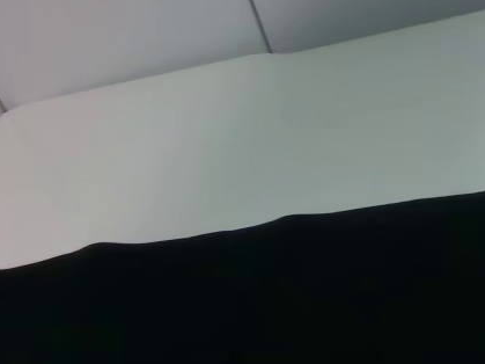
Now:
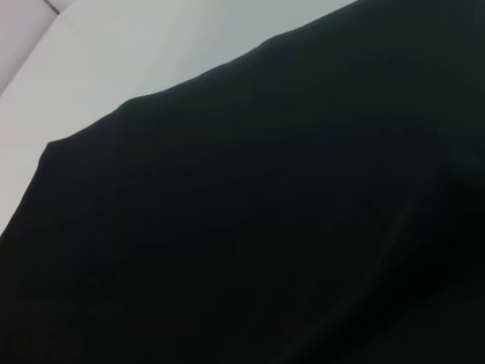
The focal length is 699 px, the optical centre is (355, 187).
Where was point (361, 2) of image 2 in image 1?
[411, 205]
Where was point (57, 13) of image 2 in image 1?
[4, 110]
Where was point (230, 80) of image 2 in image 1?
[238, 255]
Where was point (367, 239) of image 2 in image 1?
out of view
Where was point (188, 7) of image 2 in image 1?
[178, 148]
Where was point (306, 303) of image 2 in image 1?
out of view
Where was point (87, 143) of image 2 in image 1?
[29, 286]
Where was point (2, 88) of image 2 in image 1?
out of view
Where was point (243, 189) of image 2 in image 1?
out of view
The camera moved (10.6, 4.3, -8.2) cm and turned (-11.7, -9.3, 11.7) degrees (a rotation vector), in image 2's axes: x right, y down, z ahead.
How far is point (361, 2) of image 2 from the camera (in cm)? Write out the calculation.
Match in image 1: (411, 205)
Lens distortion: small
Without the rotation = (411, 205) rotated by (11.7, 9.3, -11.7) degrees = (517, 36)
Parallax in x = 517 − 361 = 156 px
Pixels from centre = 517 − 355 = 162 px
Depth = (focal length × move right − pixels from centre × move ahead) ÷ parallax = (699 × 10.6 − 162 × (-8.2)) ÷ 156 = (7409.4 − (-1328.4)) ÷ 156 = 8737.8 ÷ 156 = 56.0 cm
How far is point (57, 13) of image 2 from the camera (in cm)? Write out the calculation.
Match in image 1: (4, 110)
Lens distortion: small
Without the rotation = (4, 110) rotated by (11.7, 9.3, -11.7) degrees = (105, 32)
Parallax in x = 105 − 57 = 48 px
Pixels from centre = 105 − 355 = -250 px
Depth = (focal length × move right − pixels from centre × move ahead) ÷ parallax = (699 × 10.6 − (-250) × (-8.2)) ÷ 48 = (7409.4 − 2050) ÷ 48 = 5359.4 ÷ 48 = 111.7 cm
